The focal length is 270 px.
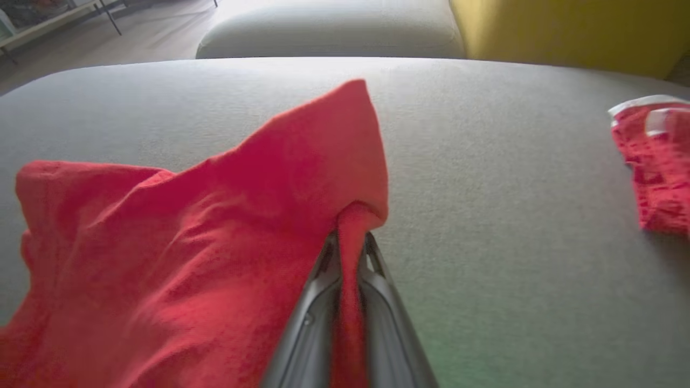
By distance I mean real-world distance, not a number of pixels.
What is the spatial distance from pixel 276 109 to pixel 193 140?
0.254 ft

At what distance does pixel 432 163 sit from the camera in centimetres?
19.6

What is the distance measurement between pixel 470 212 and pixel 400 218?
0.04 m

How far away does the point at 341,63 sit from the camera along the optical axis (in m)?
0.33

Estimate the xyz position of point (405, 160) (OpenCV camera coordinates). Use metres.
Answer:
(0.045, -0.024, 0.199)

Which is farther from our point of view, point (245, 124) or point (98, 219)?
point (245, 124)

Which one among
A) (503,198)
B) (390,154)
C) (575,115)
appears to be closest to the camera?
(503,198)

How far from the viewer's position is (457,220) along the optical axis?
16.5 cm

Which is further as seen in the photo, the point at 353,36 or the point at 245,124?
the point at 353,36

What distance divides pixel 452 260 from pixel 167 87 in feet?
1.12

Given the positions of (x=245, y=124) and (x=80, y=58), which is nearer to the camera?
(x=245, y=124)

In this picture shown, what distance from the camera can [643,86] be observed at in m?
0.28

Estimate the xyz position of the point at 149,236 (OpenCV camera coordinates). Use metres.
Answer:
(-0.094, 0.020, 0.128)

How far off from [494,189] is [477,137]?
55 millimetres

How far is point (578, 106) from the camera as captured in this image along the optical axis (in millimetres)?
248

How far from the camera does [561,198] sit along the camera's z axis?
0.572ft

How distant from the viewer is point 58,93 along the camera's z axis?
0.33 meters

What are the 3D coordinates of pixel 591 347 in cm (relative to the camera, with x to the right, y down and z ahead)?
(11.7, 7.3, 12.2)

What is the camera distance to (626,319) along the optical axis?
0.13 meters

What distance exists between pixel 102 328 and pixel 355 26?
0.55m

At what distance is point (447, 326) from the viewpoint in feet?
0.43

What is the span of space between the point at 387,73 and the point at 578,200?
216mm

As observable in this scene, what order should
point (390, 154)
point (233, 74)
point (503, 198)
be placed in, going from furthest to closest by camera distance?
point (233, 74), point (390, 154), point (503, 198)
